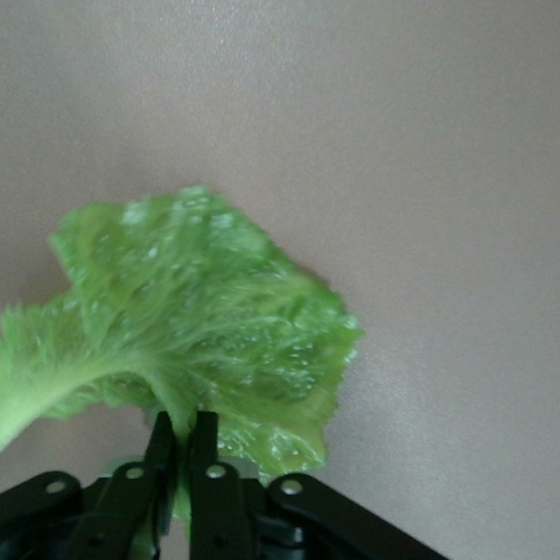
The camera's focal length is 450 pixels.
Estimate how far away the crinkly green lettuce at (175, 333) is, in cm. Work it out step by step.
Real size: about 12.6 cm
Edges: (0, 334), (360, 333)
Size in pixels = sqrt((360 - 0)^2 + (334 - 333)^2) = 360 px
Distance from the camera = focal length * real size / size in pixels = 450 * 12.6 / 360 = 15.8 cm
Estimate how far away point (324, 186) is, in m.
0.162
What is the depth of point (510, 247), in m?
0.169
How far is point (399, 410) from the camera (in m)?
0.185
